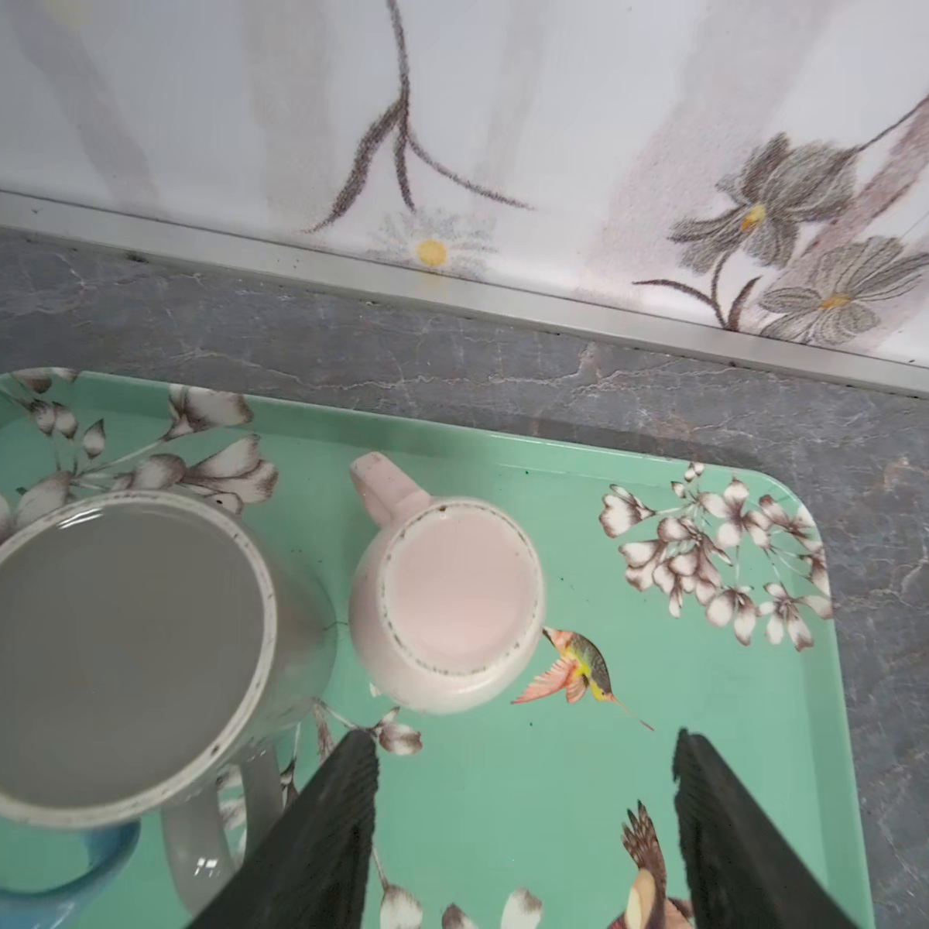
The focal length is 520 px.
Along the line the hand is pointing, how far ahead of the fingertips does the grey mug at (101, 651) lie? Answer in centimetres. 3.5 cm
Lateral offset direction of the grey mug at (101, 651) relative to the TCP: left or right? left
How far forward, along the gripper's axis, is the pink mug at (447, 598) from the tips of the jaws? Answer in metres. 0.066 m
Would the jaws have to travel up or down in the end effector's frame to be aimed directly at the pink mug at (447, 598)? down
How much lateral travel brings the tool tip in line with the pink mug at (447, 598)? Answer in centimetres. left: 2.5 cm
